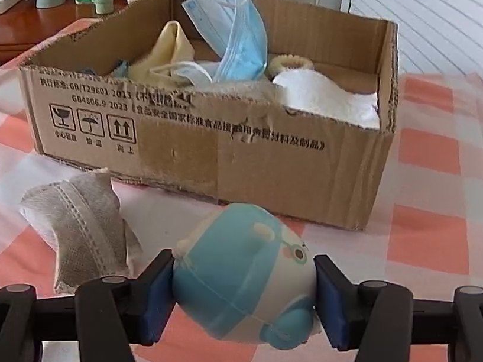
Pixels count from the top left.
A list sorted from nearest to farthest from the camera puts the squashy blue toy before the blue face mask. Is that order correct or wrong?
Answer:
correct
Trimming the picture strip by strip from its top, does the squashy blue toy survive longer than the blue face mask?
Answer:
yes
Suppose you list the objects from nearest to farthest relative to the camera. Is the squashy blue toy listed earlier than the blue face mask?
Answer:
yes
